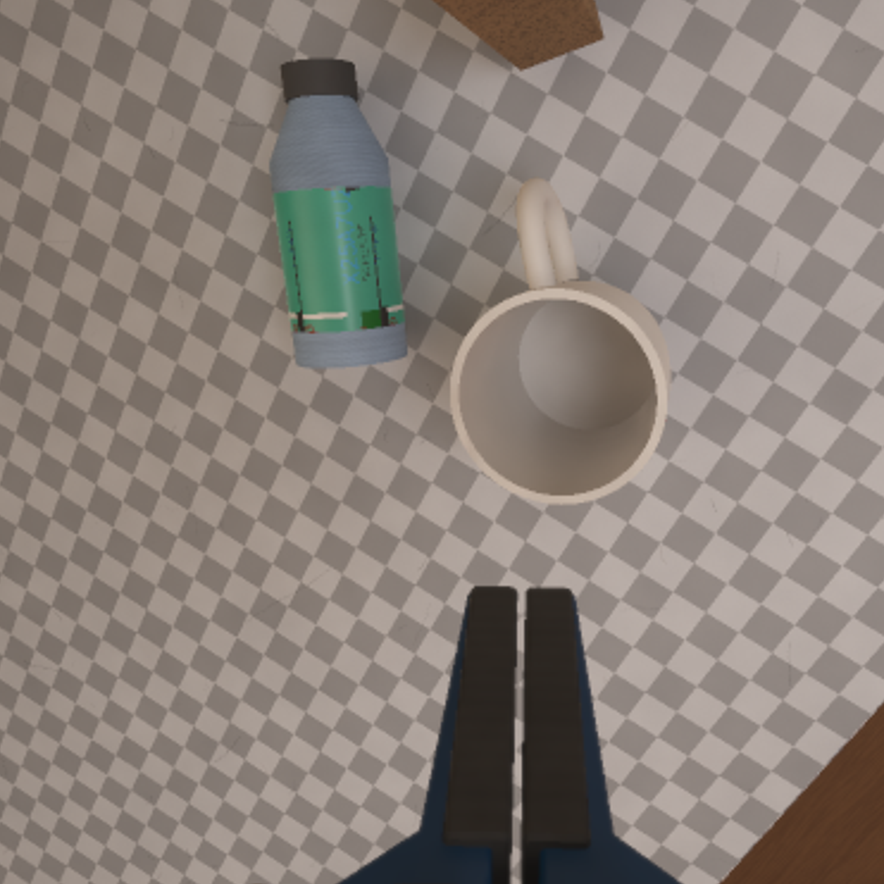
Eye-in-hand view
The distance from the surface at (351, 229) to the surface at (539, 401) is 0.109 m.
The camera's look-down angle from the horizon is 66°.
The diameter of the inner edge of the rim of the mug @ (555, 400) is 0.070 m.
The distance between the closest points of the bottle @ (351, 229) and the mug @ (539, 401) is 0.043 m.
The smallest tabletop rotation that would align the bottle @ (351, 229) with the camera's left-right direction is 85°.
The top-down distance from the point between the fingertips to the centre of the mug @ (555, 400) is 0.025 m.
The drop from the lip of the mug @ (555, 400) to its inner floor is 0.079 m.
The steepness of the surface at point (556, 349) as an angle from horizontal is 0°.
